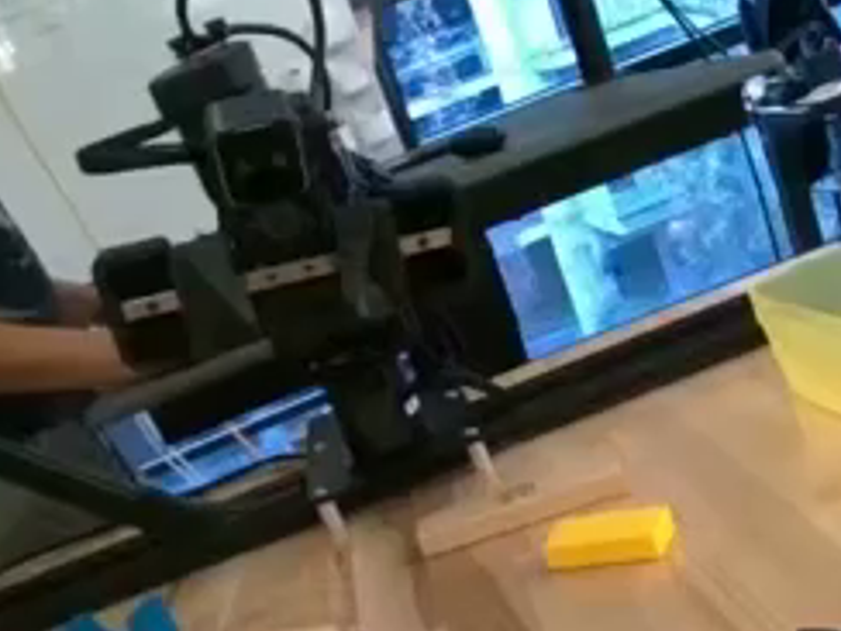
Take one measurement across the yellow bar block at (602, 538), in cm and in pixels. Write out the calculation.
Real size ~ 6.6 cm
Endpoints: (544, 545), (674, 531)
Apparent size = sqrt((674 - 544)**2 + (545 - 531)**2) = 131 px
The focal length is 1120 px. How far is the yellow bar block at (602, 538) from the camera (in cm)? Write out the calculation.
Distance = focal length * real size / apparent size = 1120 * 6.6 / 131 = 56.4 cm
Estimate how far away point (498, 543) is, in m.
0.630
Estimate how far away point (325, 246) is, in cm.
56.9
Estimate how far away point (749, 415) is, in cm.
67.4
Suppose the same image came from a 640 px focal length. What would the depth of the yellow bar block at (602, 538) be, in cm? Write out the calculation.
Distance = focal length * real size / apparent size = 640 * 6.6 / 131 = 32.2 cm
